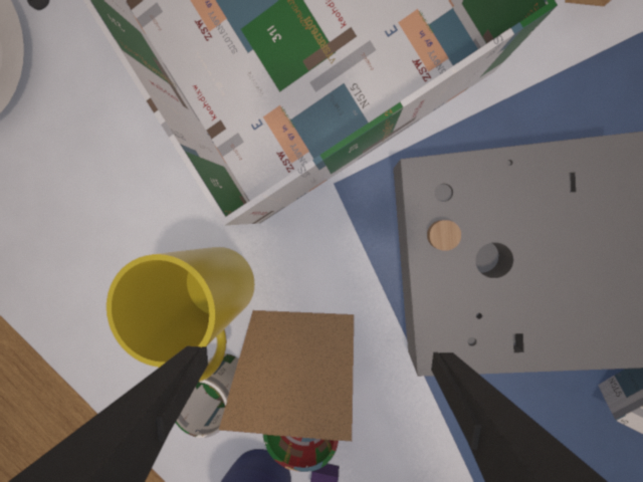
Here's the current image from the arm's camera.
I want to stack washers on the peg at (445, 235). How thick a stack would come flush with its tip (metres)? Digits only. 0.011
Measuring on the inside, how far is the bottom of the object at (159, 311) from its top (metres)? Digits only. 0.103
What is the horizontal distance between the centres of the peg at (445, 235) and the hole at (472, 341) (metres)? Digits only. 0.095
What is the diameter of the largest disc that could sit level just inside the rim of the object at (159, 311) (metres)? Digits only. 0.079
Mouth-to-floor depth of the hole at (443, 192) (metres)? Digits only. 0.005
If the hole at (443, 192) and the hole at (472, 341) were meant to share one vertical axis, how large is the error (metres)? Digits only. 0.129
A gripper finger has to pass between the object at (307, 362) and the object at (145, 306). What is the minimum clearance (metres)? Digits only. 0.007
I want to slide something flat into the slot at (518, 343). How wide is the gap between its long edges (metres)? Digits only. 0.008
